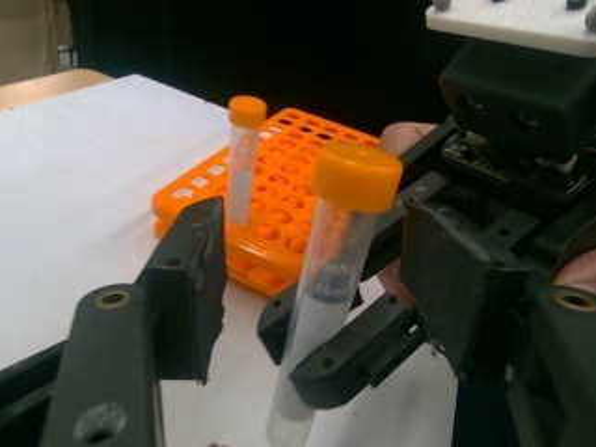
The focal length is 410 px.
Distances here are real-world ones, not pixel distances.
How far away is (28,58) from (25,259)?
1.690 meters

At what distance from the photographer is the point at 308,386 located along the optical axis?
0.113 meters

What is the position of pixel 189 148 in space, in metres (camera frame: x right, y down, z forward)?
(-0.119, -0.082, 0.433)

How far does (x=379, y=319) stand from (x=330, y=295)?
2.0 cm

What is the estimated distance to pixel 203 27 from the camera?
116.4cm

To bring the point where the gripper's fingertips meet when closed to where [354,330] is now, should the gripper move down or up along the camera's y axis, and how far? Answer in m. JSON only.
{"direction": "down", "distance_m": 0.029}

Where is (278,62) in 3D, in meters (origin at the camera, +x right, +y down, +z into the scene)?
(-0.054, -0.432, 1.082)

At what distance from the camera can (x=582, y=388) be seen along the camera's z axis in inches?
2.10

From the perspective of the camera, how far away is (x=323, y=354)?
0.373 feet

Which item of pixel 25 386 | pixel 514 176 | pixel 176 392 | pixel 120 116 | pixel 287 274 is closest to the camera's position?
pixel 25 386

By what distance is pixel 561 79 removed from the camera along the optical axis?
4.43 inches

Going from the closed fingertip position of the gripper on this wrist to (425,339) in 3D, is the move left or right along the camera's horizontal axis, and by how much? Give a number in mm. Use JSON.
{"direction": "right", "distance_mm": 36}

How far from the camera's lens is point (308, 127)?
0.419 metres

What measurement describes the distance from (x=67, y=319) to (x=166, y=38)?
1.237m

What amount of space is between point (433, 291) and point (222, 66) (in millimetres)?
1227

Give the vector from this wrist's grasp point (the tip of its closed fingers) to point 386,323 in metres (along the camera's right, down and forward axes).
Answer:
(0.022, 0.026, 0.004)

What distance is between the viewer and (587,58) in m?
0.111

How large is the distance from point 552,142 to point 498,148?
24mm

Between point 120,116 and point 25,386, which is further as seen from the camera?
point 120,116

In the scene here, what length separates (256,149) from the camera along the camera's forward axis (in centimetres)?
23.9

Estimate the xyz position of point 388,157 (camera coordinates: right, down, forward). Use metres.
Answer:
(0.022, -0.016, 0.100)

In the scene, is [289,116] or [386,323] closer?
[386,323]

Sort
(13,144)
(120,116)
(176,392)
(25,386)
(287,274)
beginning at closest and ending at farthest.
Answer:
(25,386) < (176,392) < (287,274) < (13,144) < (120,116)

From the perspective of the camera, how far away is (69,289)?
0.834 feet

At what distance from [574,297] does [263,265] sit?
0.200 metres

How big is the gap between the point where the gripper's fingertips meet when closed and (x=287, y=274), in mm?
145
